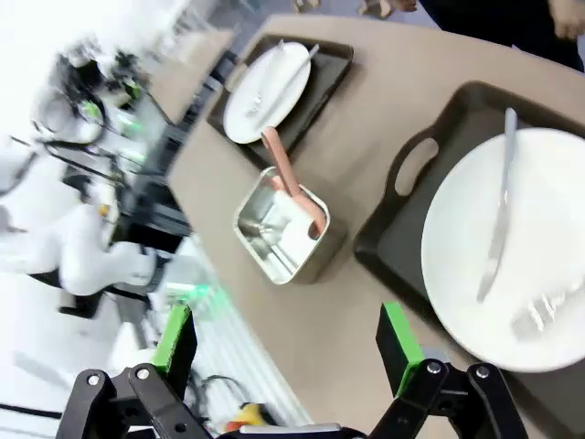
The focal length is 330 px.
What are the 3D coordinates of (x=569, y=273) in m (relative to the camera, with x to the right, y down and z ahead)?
(0.280, 0.049, 0.249)

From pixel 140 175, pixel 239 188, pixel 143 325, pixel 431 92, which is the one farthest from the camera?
pixel 140 175

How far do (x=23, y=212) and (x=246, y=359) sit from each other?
3.175 meters

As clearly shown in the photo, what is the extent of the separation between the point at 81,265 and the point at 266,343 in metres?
0.505

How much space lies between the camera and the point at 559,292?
253 mm

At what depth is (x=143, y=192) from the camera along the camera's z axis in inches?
74.88

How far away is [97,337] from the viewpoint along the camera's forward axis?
258.7 cm

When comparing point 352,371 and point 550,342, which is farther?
point 352,371

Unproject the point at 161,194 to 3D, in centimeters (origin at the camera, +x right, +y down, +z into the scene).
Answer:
(-83.9, -19.7, 197.9)

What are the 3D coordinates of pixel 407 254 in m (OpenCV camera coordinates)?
(0.139, 0.036, 0.391)

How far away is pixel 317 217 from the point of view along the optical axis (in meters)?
0.436

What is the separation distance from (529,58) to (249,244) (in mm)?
507

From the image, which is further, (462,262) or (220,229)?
(220,229)

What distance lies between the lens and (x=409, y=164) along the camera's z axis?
42.4 cm

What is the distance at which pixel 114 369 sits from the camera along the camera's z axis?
1.173 m

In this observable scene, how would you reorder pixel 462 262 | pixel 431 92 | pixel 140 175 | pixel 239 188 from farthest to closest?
pixel 140 175
pixel 239 188
pixel 431 92
pixel 462 262

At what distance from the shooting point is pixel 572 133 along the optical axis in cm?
27.7

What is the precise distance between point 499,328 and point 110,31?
410.7 cm

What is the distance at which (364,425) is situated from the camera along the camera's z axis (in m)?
0.350

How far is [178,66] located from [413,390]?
2.381 metres

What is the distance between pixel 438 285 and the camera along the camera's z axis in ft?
1.111

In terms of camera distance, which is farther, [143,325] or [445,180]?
[143,325]

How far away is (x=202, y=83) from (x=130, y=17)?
96.06 inches
